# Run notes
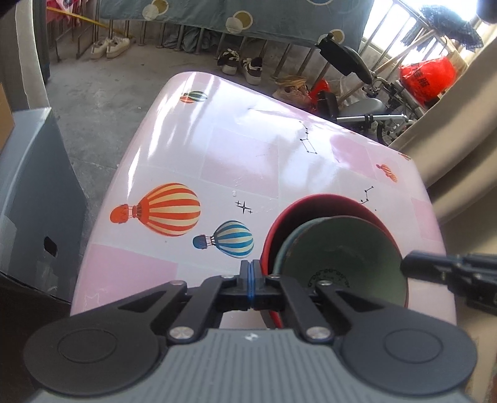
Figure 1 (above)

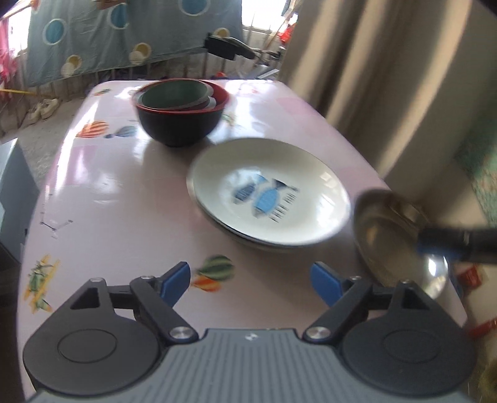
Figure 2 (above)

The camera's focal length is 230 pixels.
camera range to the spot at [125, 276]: 0.196 m
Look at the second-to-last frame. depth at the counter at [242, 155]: 0.290 m
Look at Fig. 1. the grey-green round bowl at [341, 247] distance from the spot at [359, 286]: 0.039 m
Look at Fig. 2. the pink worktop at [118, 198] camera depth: 0.253 m
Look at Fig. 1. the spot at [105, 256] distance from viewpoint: 0.179 m
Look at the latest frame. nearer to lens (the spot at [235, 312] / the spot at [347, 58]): the spot at [235, 312]
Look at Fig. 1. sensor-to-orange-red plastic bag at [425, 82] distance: 0.740 m
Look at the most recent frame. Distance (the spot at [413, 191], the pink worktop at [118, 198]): 1.218 m
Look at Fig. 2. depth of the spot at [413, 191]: 0.957 m
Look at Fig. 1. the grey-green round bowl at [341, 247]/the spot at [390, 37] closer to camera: the grey-green round bowl at [341, 247]
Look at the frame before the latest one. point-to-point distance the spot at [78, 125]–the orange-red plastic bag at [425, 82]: 1.632 m
